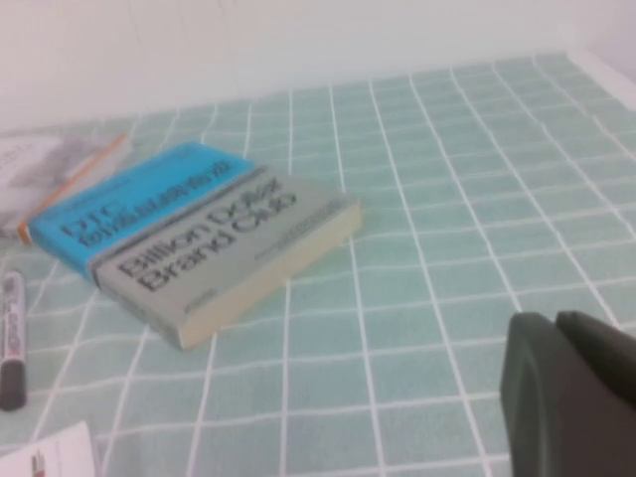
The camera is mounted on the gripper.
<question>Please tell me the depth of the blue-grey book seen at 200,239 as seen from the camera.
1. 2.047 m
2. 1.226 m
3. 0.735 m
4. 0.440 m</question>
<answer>4.</answer>
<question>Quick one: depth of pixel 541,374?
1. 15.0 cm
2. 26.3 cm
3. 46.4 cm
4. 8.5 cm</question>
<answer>4.</answer>
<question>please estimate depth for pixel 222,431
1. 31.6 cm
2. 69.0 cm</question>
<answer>1.</answer>
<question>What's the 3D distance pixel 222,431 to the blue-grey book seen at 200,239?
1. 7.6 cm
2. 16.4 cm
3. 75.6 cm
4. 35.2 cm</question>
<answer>2.</answer>
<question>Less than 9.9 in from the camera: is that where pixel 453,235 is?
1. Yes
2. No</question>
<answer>2.</answer>
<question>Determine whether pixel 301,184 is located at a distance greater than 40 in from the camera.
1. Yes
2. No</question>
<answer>2.</answer>
